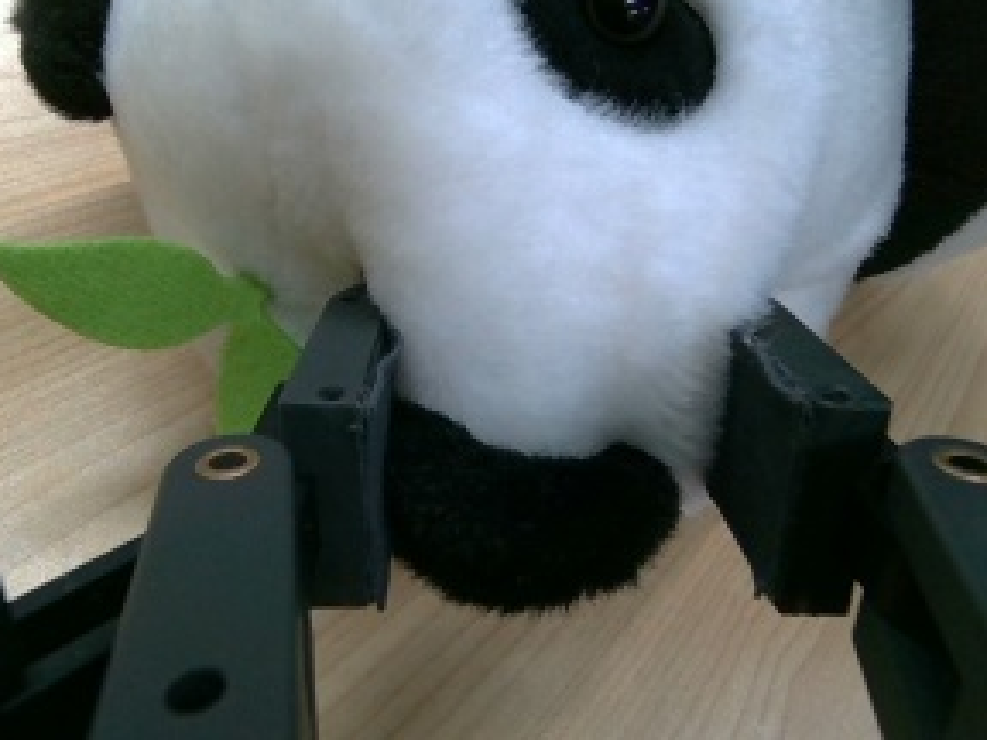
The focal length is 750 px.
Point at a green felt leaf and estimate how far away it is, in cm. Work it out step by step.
Location: (135, 299)
Opposite edges: (18, 292), (262, 292)
Size in the image = 262 − 18 = 244 px
Real size ≈ 3.4 cm
Distance = focal length × real size / size in the image = 750 × 3.4 / 244 = 10.5 cm
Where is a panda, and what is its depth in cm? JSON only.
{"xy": [519, 176], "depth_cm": 9.0}
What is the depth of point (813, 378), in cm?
7.7
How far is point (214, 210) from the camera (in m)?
0.10
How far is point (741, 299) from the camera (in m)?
0.09
